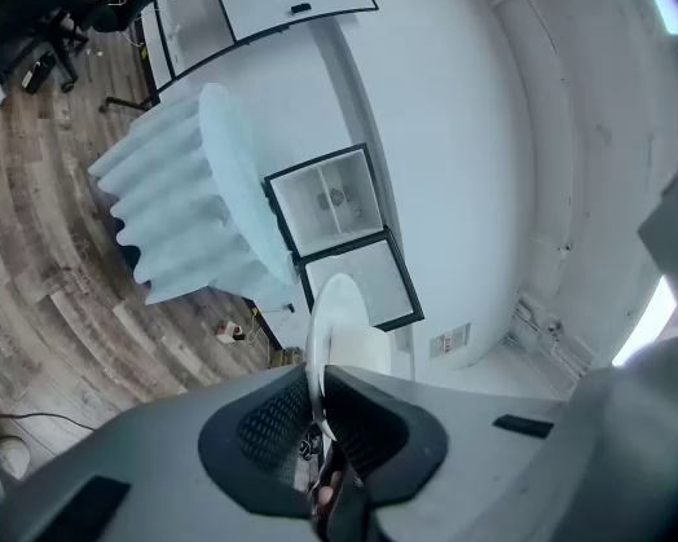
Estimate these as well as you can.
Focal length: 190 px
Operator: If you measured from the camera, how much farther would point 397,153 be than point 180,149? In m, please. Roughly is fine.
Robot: Approximately 0.82 meters
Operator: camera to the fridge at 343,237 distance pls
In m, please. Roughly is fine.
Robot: Approximately 0.94 meters
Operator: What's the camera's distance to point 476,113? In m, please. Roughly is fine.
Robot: Approximately 1.09 meters
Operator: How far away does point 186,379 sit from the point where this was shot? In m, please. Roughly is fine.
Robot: Approximately 0.79 meters
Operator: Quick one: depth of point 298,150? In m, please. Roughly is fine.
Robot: Approximately 1.18 meters
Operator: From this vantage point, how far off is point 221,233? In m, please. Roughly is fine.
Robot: Approximately 0.45 meters
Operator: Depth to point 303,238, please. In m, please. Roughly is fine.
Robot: Approximately 1.07 meters
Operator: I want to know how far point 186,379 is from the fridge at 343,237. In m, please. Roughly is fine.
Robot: Approximately 1.12 meters
